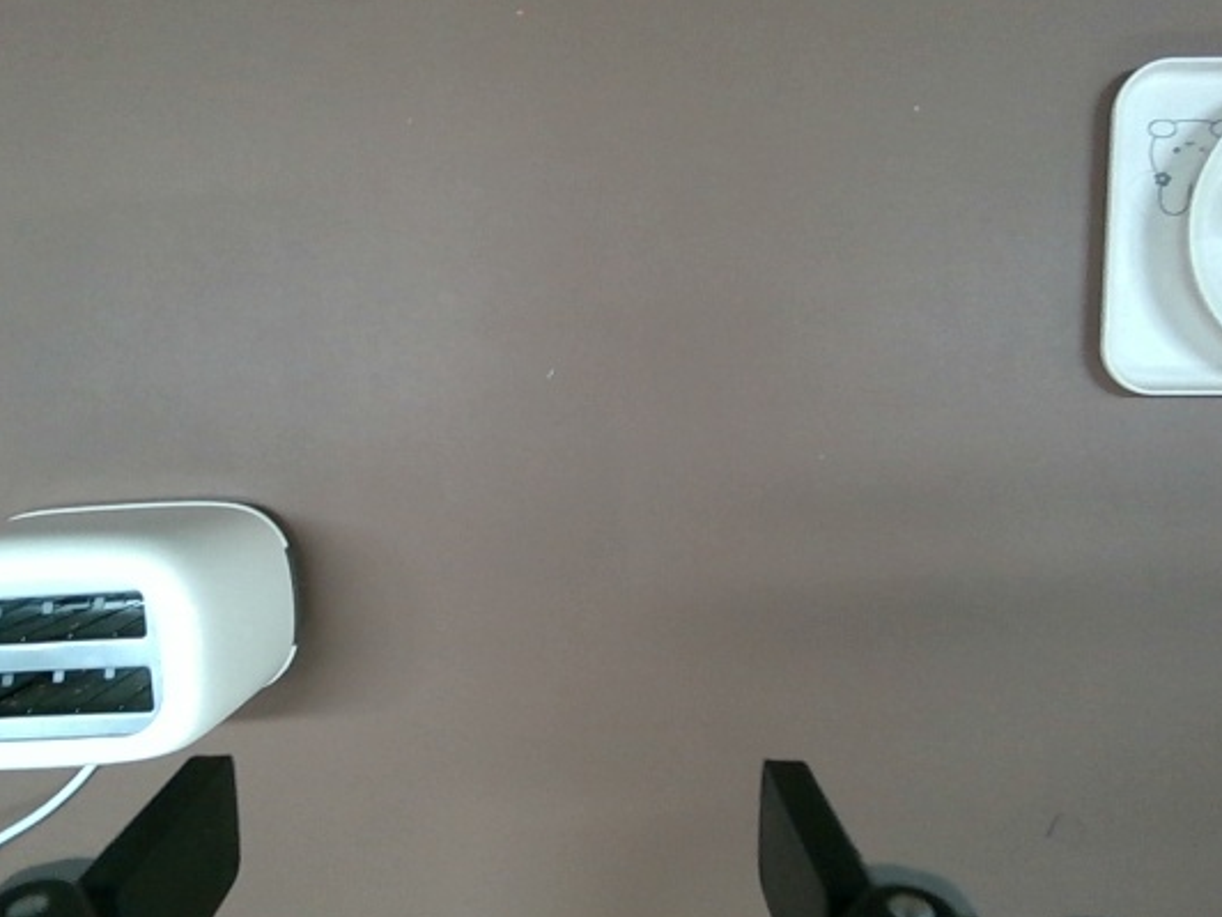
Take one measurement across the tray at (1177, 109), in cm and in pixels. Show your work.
Real span: about 22.4 cm
Edges: (1190, 58), (1190, 394)
Span in the image = 394 - 58 = 336 px
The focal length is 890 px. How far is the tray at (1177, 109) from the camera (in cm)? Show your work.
Depth = focal length * real span / span in the image = 890 * 22.4 / 336 = 59.3 cm
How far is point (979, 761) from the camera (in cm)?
62.7
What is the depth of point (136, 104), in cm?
61.7
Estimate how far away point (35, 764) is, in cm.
49.4
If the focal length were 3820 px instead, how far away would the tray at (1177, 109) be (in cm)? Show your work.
Depth = focal length * real span / span in the image = 3820 * 22.4 / 336 = 254.7 cm
